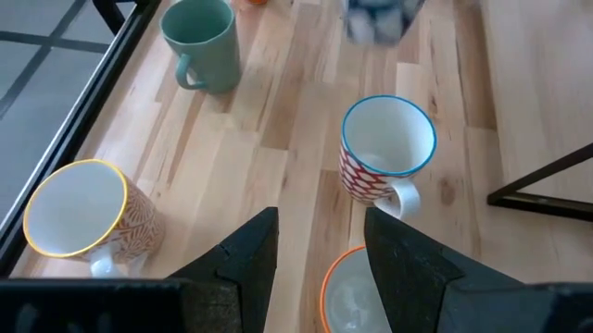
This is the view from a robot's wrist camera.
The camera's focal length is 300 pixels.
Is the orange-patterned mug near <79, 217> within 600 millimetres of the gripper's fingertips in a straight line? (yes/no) Yes
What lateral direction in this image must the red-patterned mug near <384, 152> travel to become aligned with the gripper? Left
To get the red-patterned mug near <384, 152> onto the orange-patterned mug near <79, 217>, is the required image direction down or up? Down
